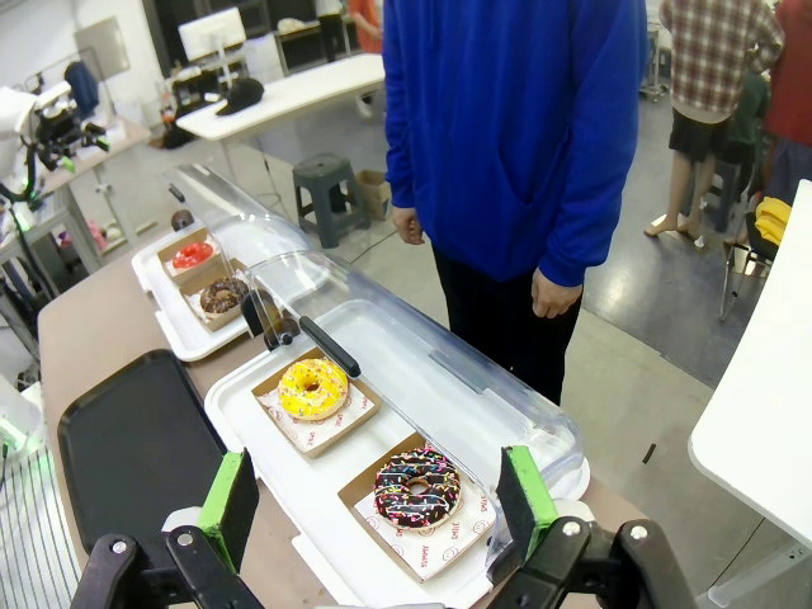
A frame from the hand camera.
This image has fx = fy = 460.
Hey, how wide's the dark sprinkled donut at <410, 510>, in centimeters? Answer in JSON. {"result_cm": 9.1}
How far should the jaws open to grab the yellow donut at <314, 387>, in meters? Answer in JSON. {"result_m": 0.095}
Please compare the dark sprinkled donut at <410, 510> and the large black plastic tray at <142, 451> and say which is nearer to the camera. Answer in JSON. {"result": "dark sprinkled donut"}
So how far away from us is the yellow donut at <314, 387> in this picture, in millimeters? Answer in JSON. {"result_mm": 608}
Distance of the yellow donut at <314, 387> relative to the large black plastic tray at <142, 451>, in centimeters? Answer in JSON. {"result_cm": 28.4}
